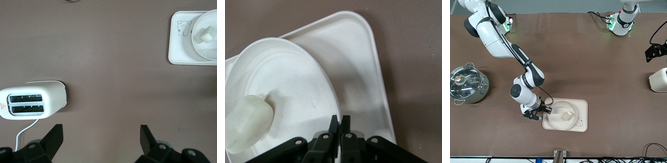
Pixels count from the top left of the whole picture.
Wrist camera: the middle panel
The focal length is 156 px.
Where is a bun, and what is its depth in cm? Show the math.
Location: (246, 125)
Edge pixels: (230, 112), (261, 137)
Apparent span = √((261 - 230)² + (137 - 112)²) = 40 px
Physical span ≈ 5.4 cm
Depth = focal length · physical span / apparent span = 156 · 5.4 / 40 = 21.1 cm
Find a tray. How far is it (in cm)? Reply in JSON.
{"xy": [358, 67], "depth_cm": 17.4}
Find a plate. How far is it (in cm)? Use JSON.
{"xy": [286, 78], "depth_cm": 20.7}
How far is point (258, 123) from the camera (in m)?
0.21
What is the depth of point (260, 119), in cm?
20.9
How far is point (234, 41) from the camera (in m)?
0.29
